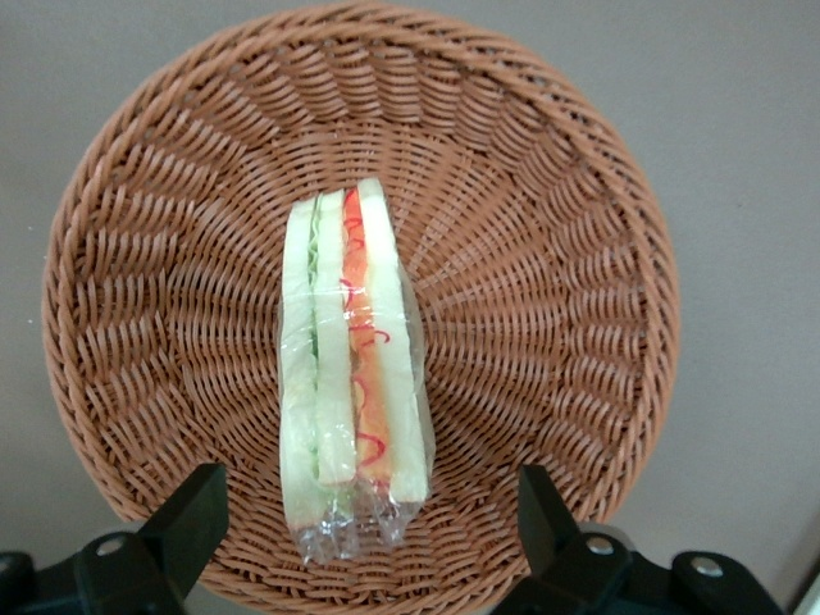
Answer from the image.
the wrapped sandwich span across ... 53 millimeters
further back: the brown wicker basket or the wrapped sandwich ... the brown wicker basket
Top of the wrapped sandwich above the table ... 134 millimeters
